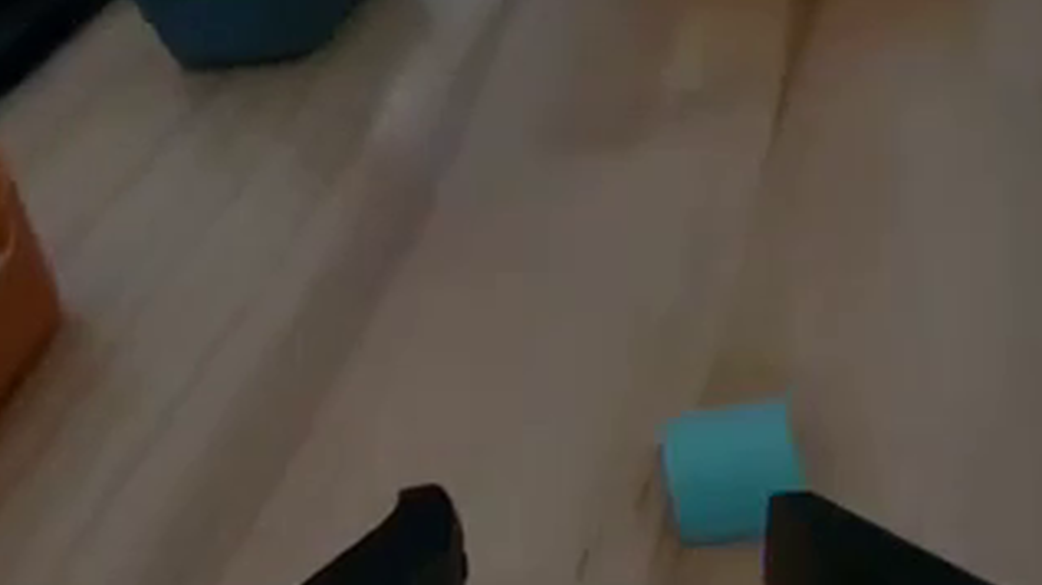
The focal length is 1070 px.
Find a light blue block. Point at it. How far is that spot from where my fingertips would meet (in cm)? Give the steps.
Where the fingertips would meet: pixel (629, 548), depth ~ 11.0 cm
Light blue block: pixel (731, 471), depth ~ 24.3 cm
Forward = object depth - fingertip depth = 24.3 - 11.0 = 13.3 cm
Right of the fingertips ~ 3.6 cm
Down from the fingertips ~ 0.6 cm
Straight-line distance = sqrt(forward**2 + right**2 + down**2) = sqrt(13.3**2 + 3.6**2 + 0.6**2) = 13.8 cm
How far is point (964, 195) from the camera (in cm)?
31.9
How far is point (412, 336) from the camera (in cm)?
32.5
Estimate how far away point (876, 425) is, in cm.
26.2
